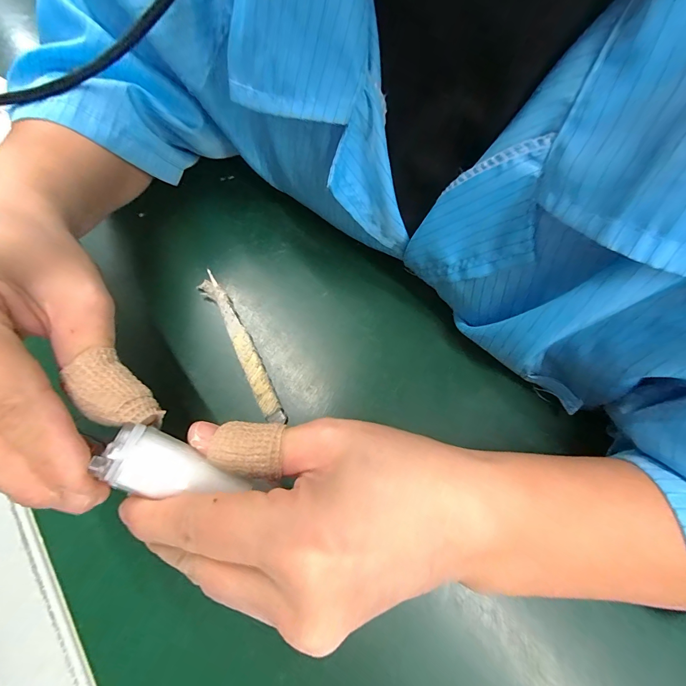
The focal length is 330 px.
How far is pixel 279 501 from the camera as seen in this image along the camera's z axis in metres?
0.098

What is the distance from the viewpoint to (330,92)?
6.11 inches

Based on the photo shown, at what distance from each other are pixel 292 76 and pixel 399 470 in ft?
0.581

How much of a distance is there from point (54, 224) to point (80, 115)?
0.100 metres

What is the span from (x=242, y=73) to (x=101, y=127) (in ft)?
0.319

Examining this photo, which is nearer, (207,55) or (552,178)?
(552,178)

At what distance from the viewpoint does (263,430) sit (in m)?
0.128

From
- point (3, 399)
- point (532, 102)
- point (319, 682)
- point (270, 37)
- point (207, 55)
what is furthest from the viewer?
point (319, 682)

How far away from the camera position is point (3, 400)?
95mm

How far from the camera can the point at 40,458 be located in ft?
0.334

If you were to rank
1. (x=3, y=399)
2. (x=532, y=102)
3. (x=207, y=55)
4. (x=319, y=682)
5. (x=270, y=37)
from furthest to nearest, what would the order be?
(x=319, y=682) > (x=207, y=55) > (x=270, y=37) > (x=532, y=102) > (x=3, y=399)

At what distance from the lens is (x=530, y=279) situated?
15.2cm

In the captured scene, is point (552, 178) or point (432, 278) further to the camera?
point (432, 278)

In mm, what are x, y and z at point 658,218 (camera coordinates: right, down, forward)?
(95, -37, 99)

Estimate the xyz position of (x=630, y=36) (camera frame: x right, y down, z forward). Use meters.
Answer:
(0.085, -0.091, 0.097)

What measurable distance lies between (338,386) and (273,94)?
185 millimetres

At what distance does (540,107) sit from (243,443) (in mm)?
166

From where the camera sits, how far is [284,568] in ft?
0.277

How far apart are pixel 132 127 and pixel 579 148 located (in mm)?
240

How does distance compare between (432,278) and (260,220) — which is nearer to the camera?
(432,278)

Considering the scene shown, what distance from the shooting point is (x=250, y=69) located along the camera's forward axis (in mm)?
155

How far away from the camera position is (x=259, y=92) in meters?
0.160

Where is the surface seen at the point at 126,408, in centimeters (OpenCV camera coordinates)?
(-7.8, 2.3, 11.8)
